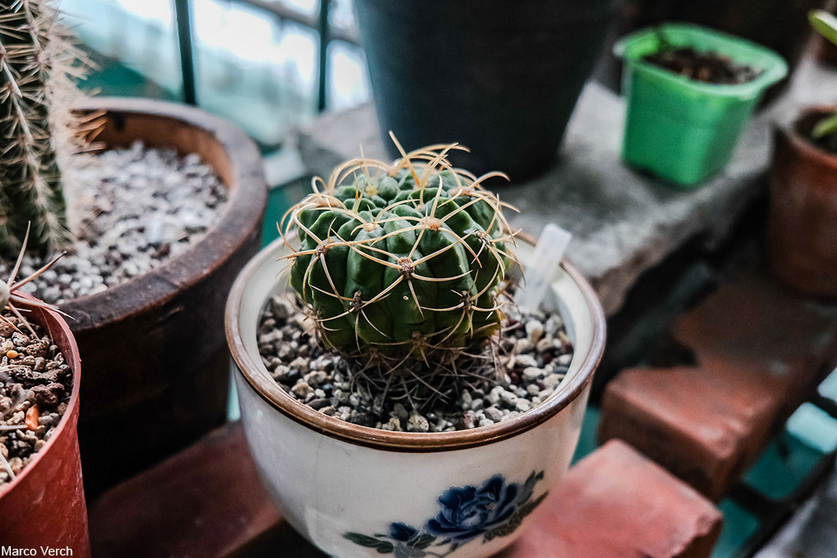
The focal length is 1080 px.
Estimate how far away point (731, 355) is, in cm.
46.6
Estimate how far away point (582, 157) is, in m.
0.523
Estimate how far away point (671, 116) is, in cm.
48.3
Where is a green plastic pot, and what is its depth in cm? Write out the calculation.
Location: (687, 105)
Edges: (642, 169), (734, 37)
Apparent size = sqrt((734 - 642)^2 + (169 - 37)^2) = 161 px
Actual size: about 7.3 cm
Distance from the camera = focal length * actual size / apparent size = 1080 * 7.3 / 161 = 49.0 cm
